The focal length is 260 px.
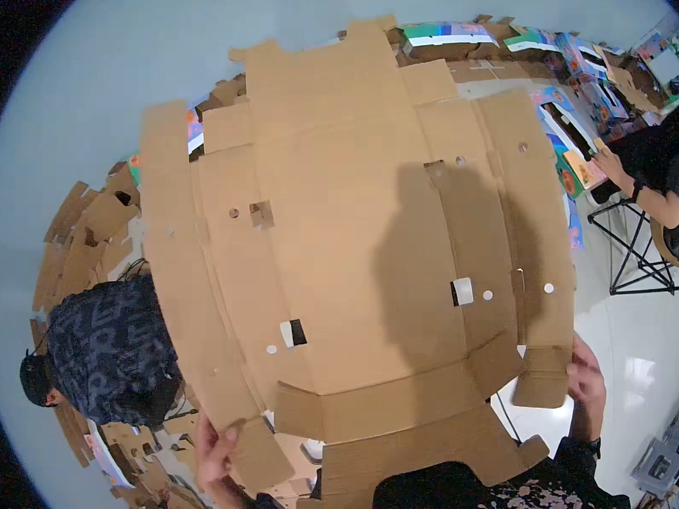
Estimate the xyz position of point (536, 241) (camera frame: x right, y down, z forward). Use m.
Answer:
(0.268, -0.022, 0.284)

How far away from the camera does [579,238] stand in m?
0.705

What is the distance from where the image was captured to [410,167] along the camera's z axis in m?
0.349

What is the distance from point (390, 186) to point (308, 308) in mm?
209

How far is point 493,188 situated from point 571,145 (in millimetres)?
610

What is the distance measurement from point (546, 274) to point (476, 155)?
19.6 centimetres

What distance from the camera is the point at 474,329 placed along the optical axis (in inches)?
13.50

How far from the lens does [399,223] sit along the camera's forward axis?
361 mm

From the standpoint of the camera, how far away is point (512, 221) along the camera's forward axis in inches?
11.95

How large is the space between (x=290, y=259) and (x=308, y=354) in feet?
0.462

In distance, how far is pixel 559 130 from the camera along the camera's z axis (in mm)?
549

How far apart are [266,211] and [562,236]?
1.356ft

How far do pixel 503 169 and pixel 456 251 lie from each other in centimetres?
14.0

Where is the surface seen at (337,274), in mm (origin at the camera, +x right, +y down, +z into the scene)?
(-3, 27, 369)

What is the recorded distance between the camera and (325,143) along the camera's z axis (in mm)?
362

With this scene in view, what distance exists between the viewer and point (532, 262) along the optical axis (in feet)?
0.953

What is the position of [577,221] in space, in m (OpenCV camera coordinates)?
(0.930, -0.153, 0.706)

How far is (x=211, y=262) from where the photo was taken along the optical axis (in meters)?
0.329
